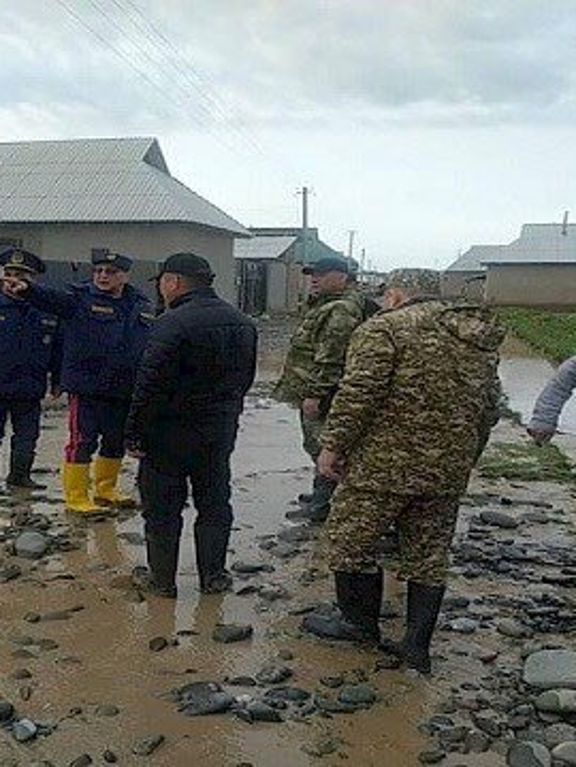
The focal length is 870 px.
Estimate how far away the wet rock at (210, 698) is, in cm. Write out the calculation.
Opposite edges: (178, 699), (235, 699)
Physical size: about 21.7 cm
Size in pixels = 235 - 178 = 57 px
Depth = focal length * physical size / size in pixels = 870 * 21.7 / 57 = 331.2 cm
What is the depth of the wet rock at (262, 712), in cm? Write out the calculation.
Opposite edges: (234, 711), (280, 711)
Physical size: about 17.1 cm
Size in pixels = 280 - 234 = 46 px
Depth = focal length * physical size / size in pixels = 870 * 17.1 / 46 = 323.4 cm
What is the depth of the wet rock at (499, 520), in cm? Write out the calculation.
Opposite edges: (478, 515), (520, 524)
Physical size: about 29.2 cm
Size in pixels = sqrt((520 - 478)^2 + (524 - 515)^2) = 43 px
Depth = focal length * physical size / size in pixels = 870 * 29.2 / 43 = 590.8 cm
